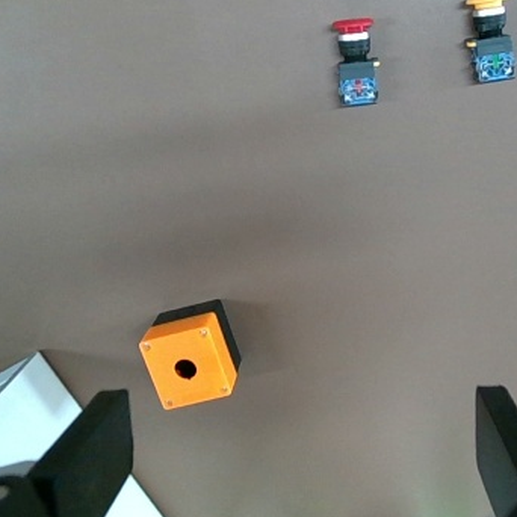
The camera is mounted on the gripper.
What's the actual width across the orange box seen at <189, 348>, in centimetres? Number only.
8.6
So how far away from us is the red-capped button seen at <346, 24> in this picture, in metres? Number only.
0.523
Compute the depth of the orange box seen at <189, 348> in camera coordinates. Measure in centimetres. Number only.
56.6
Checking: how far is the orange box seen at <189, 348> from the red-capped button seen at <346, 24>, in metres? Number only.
0.341
